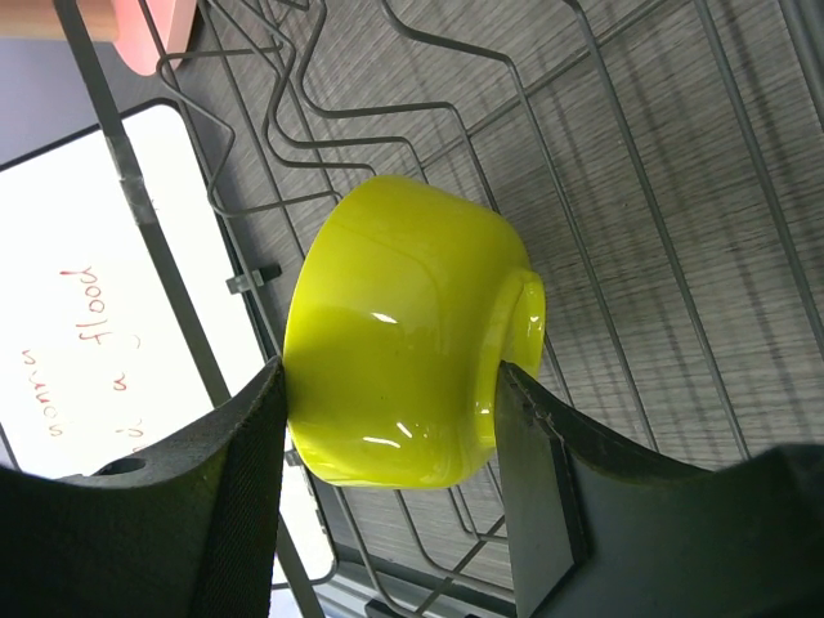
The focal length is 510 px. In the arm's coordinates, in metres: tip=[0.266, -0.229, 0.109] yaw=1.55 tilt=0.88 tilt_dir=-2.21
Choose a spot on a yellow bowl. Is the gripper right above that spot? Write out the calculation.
Yellow bowl: at (419, 292)
Going straight down, the gripper lands at: (401, 373)
Offset right in the picture ≈ 0.009 m
Offset up in the picture ≈ 0.028 m
Picture right, in the arm's axes = (cos(yaw), sin(yaw)) = (cos(1.55), sin(1.55)) = (0.021, 1.000)
Picture up, in the arm's axes = (-sin(yaw), cos(yaw)) = (-1.000, 0.021)
Move = offset right · picture right + offset up · picture up = 0.009 · (0.021, 1.000) + 0.028 · (-1.000, 0.021) = (-0.028, 0.010) m
New position = tip + move = (0.266, -0.229) + (-0.028, 0.010) = (0.238, -0.219) m
Length of the move = √((-0.028)² + 0.010²) = 0.030 m
Lined up (within 0.02 m)? 0.030 ≥ 0.02, so no
